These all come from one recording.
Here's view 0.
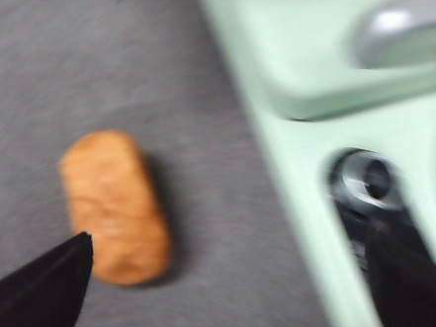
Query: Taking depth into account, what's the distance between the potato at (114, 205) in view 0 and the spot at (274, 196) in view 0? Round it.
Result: 12 cm
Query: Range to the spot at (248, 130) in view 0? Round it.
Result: 34 cm
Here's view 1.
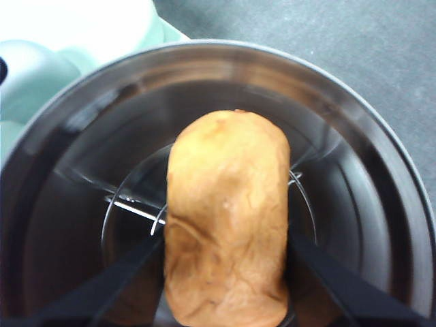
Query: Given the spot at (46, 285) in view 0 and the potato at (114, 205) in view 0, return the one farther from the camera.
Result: the potato at (114, 205) in view 0
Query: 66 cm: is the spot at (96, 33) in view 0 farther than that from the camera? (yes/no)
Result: no
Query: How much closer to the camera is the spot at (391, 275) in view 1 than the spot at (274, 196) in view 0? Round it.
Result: 21 cm
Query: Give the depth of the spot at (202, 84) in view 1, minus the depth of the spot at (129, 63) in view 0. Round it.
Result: -22 cm
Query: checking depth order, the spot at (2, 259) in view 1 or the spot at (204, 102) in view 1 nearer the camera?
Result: the spot at (2, 259) in view 1
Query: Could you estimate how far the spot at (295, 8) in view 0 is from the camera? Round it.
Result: 27 cm
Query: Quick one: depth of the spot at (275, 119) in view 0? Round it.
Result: 28 cm
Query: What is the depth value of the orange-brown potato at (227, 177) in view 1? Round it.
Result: 10 cm
